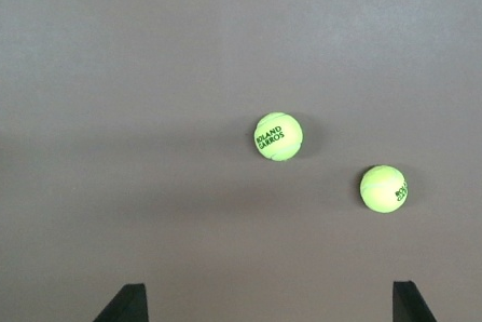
fingertips to the ball located at x=277, y=133 under 20 in? Write 1 for yes and 0 for no. -> 1
